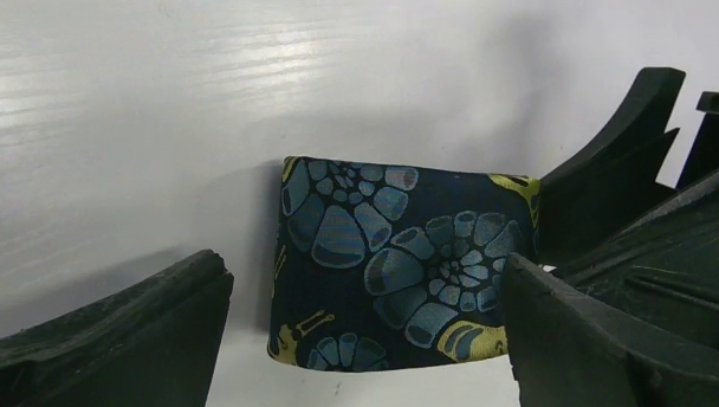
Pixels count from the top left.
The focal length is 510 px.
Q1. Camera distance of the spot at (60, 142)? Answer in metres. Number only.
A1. 0.145

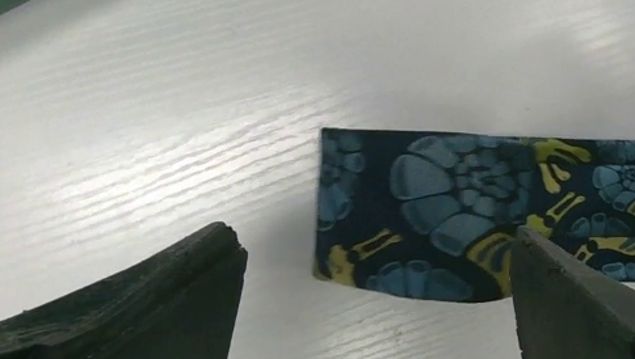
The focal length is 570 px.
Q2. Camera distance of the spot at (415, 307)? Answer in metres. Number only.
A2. 0.256

